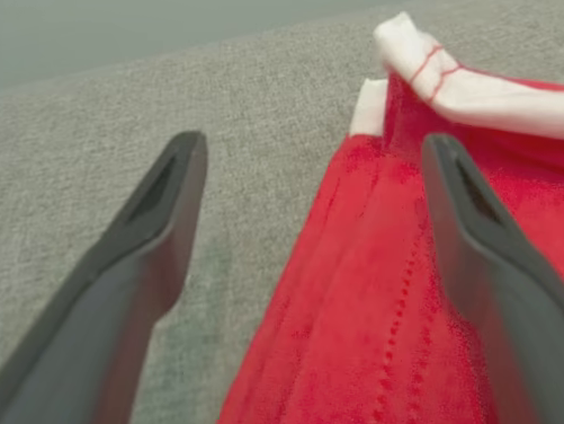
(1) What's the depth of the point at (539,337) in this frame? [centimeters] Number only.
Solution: 6.9
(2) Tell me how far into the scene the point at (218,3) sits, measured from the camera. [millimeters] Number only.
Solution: 458
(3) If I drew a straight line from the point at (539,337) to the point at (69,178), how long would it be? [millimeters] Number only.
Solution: 125
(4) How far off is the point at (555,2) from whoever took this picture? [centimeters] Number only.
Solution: 18.8
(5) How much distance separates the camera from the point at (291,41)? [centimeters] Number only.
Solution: 19.1
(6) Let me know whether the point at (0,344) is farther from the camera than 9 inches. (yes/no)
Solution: No
